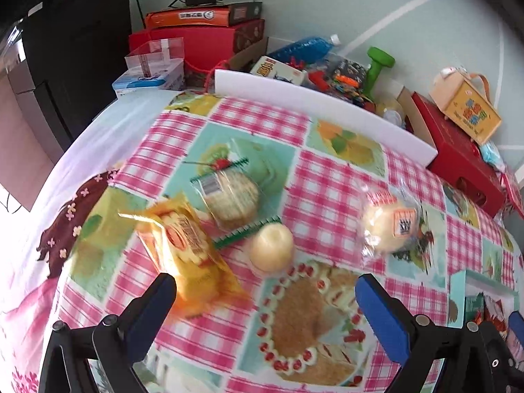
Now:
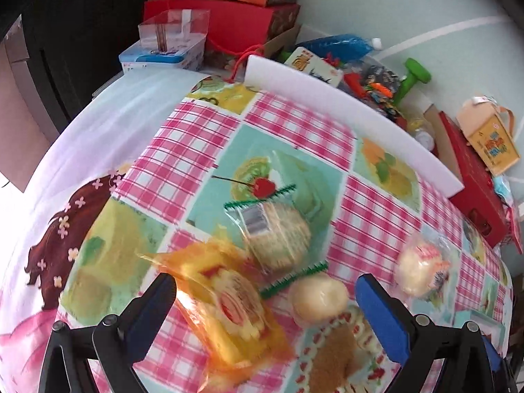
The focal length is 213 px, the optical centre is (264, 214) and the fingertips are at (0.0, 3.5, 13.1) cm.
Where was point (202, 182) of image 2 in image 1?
[175, 167]
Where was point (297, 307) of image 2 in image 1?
[252, 257]
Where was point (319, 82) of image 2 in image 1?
[278, 82]
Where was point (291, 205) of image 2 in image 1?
[241, 172]
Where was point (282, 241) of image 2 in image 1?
[232, 198]
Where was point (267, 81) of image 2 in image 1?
[232, 88]
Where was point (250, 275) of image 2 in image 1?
[208, 230]
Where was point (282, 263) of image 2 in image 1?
[232, 215]
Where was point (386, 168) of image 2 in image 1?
[343, 142]
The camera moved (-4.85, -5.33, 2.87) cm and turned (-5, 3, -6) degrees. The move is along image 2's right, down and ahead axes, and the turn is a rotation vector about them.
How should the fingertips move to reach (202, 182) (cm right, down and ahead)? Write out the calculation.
Same point in image 1: (175, 167)
Lens distortion: too large to triangulate
Depth by eye ≈ 17.5 cm
Right of the camera ≈ -5.3 cm
Down from the camera ≈ -2.7 cm
From the fingertips = (right, down, depth) − fingertips = (-5.3, -2.7, 17.5) − (0.0, 3.5, 13.1) = (-5.3, -6.2, 4.4) cm
Would closing now pinch that exact spot? no
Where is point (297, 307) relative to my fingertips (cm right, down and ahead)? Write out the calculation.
Same point in image 1: (252, 257)
Lens distortion: too large to triangulate
Depth by eye ≈ 14.9 cm
Right of the camera ≈ 2.5 cm
Down from the camera ≈ 7.0 cm
From the fingertips = (right, down, depth) − fingertips = (2.5, 7.0, 14.9) − (0.0, 3.5, 13.1) = (2.5, 3.5, 1.8) cm
Would closing now pinch that exact spot? no
